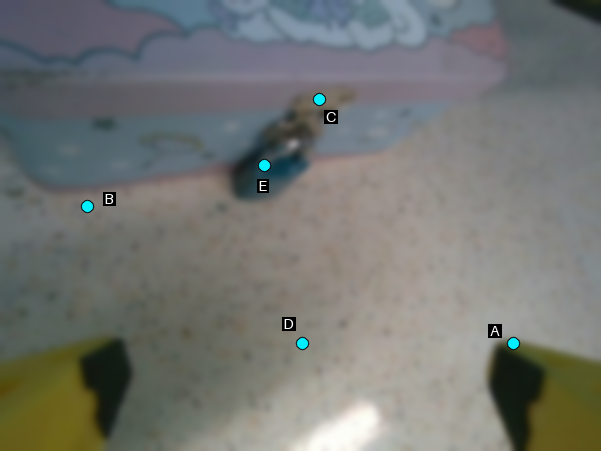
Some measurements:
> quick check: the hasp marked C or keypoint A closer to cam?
Keypoint A.
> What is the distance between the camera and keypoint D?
~6.1 inches.
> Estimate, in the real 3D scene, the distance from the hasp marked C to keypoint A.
~3.2 inches.
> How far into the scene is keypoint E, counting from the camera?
~5.3 inches.
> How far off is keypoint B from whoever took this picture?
~5.2 inches.
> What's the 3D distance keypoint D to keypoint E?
~3.0 inches.
